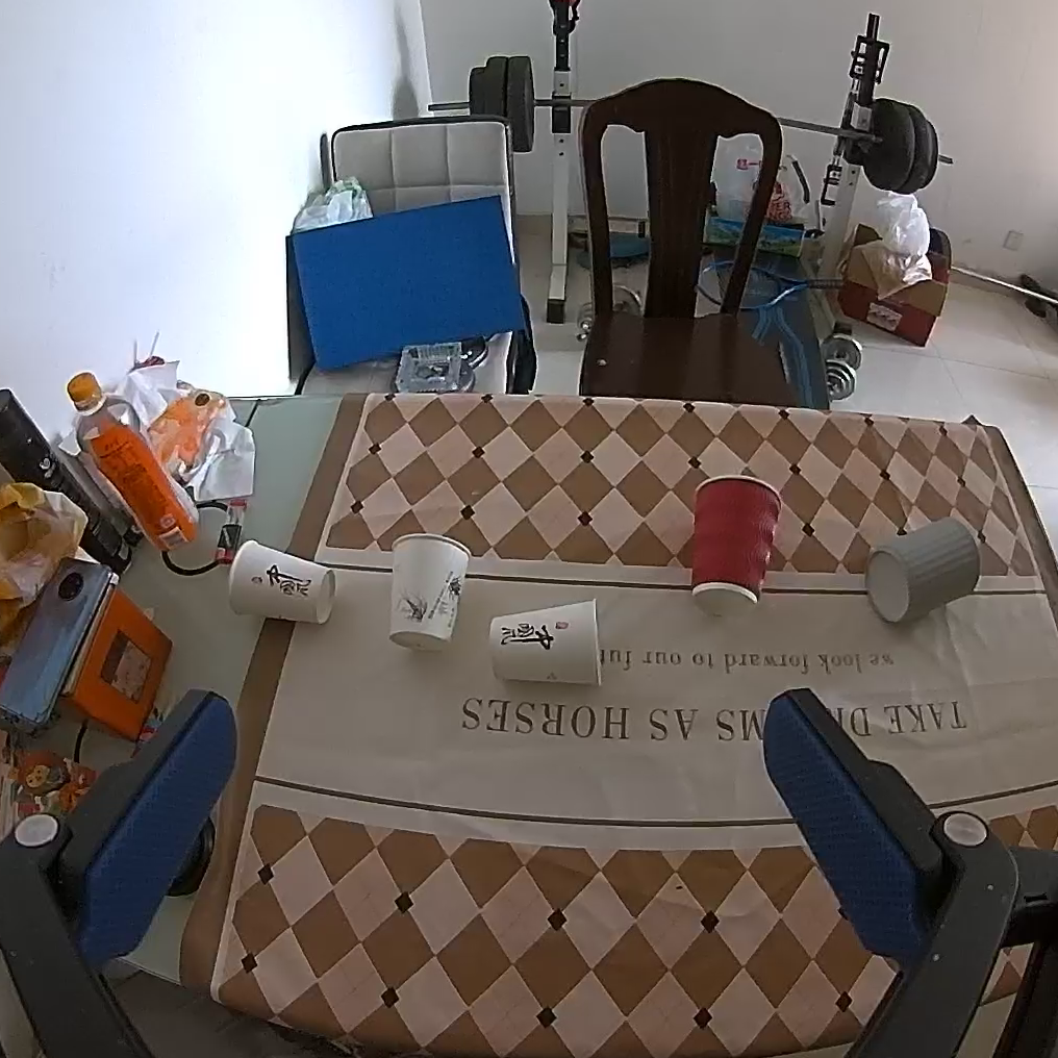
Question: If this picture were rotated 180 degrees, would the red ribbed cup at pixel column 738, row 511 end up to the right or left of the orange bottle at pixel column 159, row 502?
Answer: left

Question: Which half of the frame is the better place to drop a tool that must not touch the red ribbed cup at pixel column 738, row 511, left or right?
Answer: left

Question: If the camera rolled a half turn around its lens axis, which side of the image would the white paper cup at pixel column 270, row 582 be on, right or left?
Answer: right

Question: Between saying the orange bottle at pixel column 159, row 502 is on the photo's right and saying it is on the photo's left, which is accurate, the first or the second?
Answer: the second

